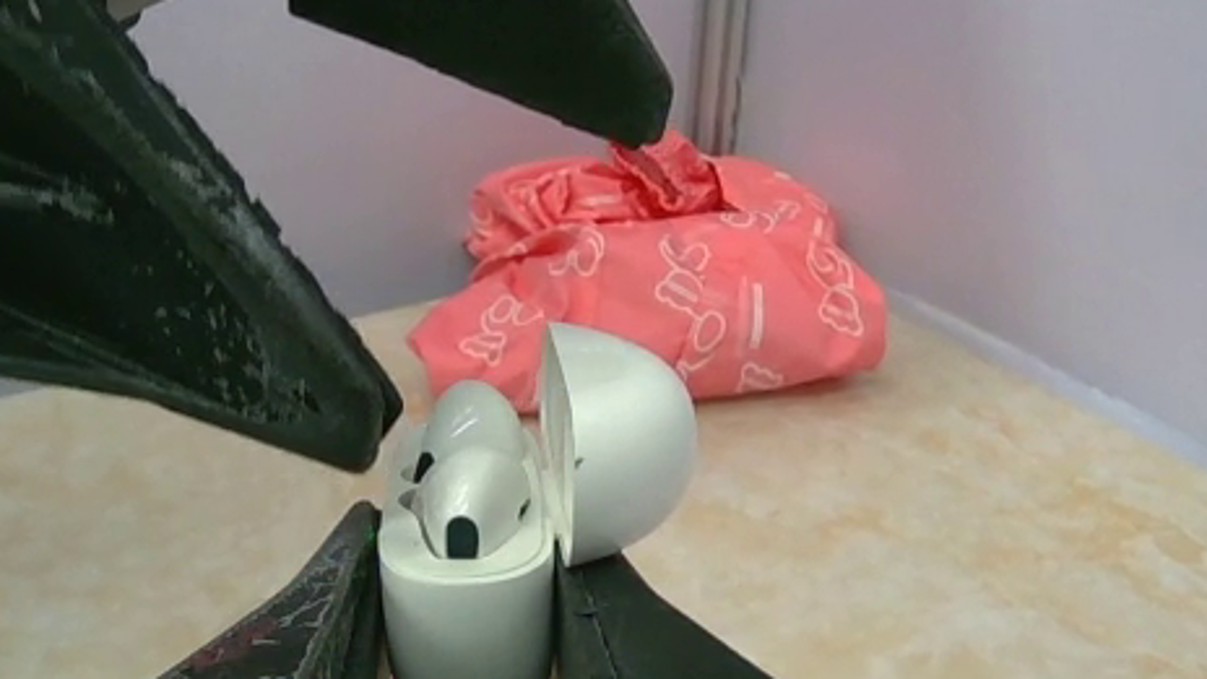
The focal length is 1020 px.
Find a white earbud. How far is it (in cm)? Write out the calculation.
Location: (472, 495)
Edges: (417, 502), (529, 502)
Size in pixels = 529 - 417 = 112 px
Actual size ~ 1.3 cm
Depth = focal length * actual size / size in pixels = 1020 * 1.3 / 112 = 11.8 cm
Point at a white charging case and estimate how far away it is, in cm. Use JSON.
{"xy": [610, 456], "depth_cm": 11.0}
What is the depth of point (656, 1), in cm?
85.3
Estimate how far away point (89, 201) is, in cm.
10.1
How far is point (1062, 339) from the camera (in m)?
0.679
